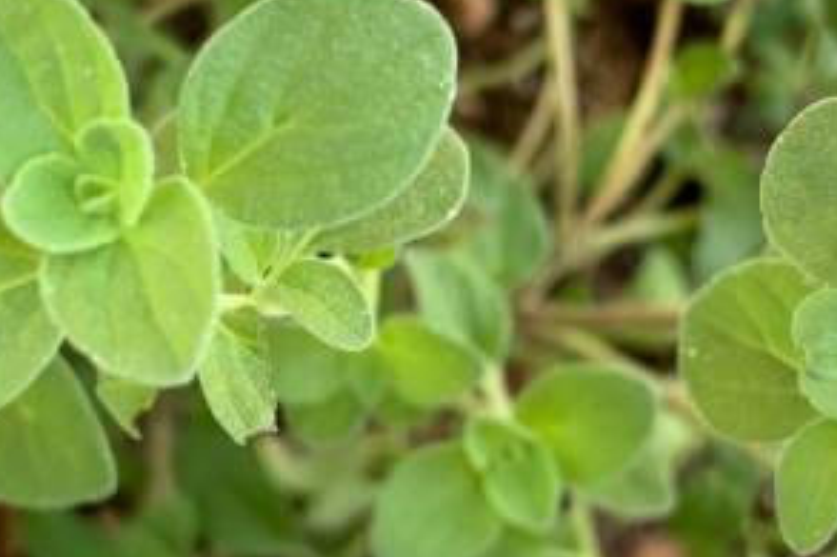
Input: Could you tell me the width of the green leaf at pixel <318, 104>?
1) 15 mm
2) 26 mm
Output: 1
